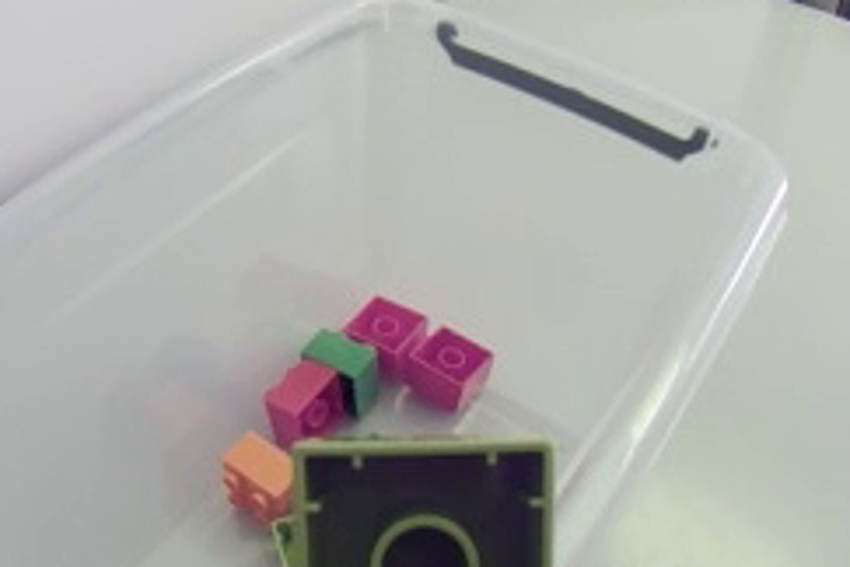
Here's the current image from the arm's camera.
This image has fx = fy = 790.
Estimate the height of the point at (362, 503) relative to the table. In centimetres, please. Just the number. 23.0
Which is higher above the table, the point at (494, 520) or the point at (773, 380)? point at (494, 520)
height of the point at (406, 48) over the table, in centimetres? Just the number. 15.8
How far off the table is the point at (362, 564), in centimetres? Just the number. 22.5
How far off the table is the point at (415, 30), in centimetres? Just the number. 16.7
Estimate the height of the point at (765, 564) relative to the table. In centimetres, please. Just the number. 0.0
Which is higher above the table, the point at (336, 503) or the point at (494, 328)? point at (336, 503)
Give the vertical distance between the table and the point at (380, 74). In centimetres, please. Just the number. 14.5
